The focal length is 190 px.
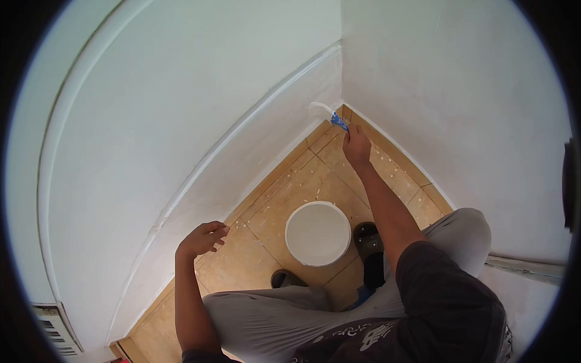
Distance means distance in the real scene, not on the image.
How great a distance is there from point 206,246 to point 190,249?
39 millimetres

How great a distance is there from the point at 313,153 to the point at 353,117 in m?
0.219

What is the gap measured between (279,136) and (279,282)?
0.530 meters

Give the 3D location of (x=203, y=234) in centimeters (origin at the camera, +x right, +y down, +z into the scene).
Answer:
(-19.0, 11.4, 36.9)

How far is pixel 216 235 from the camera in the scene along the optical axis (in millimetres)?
396

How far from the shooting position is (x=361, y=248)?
59.8cm

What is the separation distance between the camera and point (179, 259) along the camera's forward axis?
32.0 cm

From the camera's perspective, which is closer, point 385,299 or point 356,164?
point 385,299

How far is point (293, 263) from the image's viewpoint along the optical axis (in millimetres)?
675

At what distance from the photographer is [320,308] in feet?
1.701

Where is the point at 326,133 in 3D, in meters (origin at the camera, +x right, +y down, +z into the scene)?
(0.149, -0.200, 0.753)

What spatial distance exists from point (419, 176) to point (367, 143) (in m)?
0.325

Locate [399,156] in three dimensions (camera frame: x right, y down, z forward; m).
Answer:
(0.438, -0.103, 0.656)

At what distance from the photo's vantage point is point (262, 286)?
2.245 feet

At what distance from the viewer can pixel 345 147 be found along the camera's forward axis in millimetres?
522

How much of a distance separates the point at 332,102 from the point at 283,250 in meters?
0.586

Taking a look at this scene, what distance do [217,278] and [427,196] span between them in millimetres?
985

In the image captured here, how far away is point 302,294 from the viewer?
526mm

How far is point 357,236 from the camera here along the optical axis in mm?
629
